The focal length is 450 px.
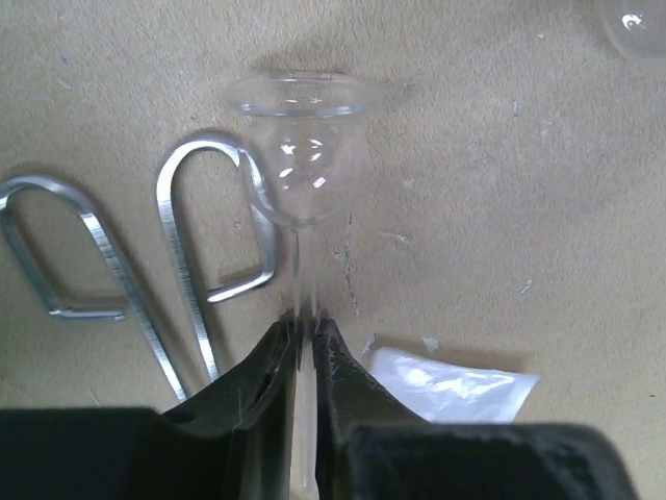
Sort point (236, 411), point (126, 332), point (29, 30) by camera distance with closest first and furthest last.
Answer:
point (236, 411)
point (29, 30)
point (126, 332)

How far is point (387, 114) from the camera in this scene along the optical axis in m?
0.118

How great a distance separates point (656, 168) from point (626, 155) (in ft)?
0.035

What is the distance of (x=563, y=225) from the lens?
13.6cm

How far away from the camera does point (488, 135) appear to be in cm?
12.2

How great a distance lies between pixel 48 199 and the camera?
0.411ft

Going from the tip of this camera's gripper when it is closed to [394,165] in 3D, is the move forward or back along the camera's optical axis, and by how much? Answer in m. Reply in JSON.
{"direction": "back", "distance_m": 0.023}

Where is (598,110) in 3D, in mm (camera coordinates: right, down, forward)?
(71, -37, 119)

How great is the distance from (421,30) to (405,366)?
0.107m

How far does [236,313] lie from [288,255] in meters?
0.028

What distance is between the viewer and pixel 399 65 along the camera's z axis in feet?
0.368

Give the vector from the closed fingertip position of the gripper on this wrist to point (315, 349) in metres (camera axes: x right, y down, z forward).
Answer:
(0.004, -0.001, -0.033)

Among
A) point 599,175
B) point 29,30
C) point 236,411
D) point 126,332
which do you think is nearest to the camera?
point 236,411

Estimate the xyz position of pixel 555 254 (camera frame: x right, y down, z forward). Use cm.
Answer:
(7.0, 0.1, 14.0)

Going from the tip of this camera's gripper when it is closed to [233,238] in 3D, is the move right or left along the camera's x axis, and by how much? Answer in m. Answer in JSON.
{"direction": "left", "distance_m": 0.021}

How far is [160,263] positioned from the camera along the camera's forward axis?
137 mm

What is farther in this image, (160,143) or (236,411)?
(160,143)

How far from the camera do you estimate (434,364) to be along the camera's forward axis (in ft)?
0.522

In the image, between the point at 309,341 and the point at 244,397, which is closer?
the point at 244,397

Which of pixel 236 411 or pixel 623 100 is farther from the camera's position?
pixel 623 100

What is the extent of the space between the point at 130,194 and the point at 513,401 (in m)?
0.152

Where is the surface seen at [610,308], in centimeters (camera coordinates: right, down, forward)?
(9.5, 2.0, 15.2)

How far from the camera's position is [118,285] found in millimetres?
140

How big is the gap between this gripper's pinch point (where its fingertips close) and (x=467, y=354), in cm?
5.9

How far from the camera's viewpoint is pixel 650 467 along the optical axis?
19.5 centimetres

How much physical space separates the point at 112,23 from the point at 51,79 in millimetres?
22
